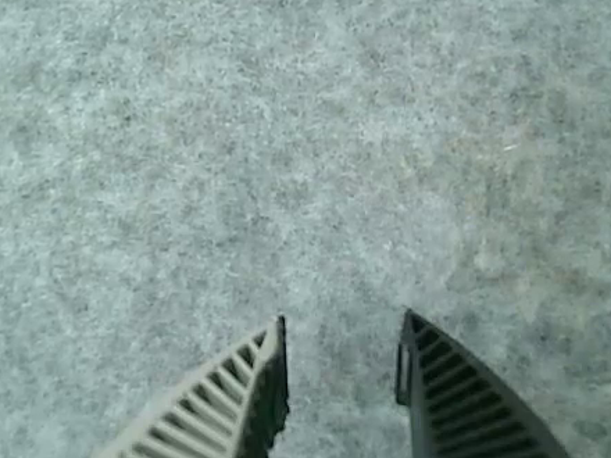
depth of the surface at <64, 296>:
6.3 in
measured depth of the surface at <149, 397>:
5.9 in
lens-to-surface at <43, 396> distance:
6.0 in
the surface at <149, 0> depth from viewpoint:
7.3 in
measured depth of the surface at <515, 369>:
5.7 in
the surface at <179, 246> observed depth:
6.4 in
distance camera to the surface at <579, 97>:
6.5 in
